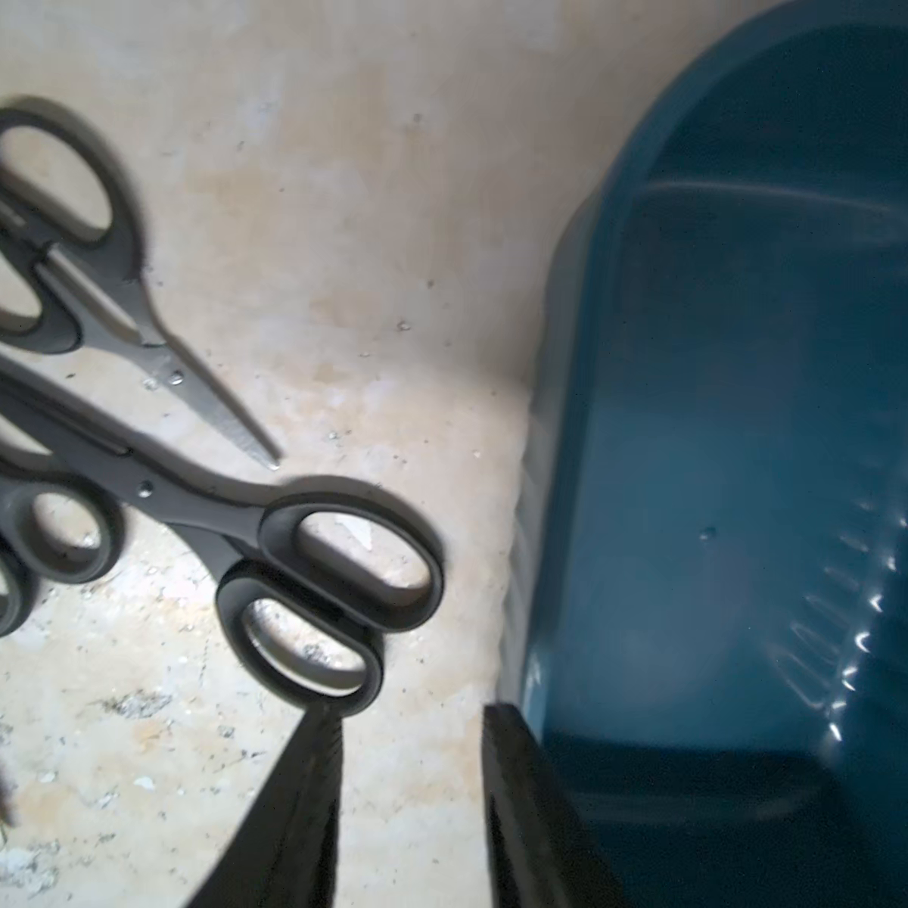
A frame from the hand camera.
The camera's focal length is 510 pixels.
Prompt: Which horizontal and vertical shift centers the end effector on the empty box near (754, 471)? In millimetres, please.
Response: 120 mm to the right, 3 mm up

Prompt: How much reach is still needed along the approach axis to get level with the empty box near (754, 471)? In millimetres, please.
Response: 90 mm

